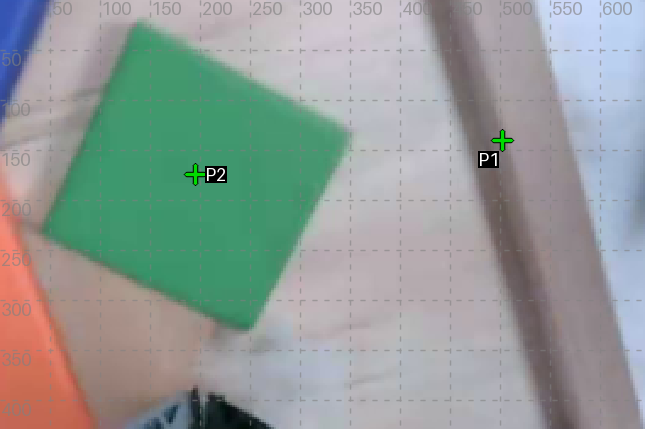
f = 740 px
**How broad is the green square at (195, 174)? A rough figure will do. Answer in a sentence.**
To fit around the green square at (195, 174), the fingers should spread 0.04 m.

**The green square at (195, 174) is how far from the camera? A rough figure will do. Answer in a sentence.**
In camera coordinates, the green square at (195, 174) has a depth of 0.12 m.

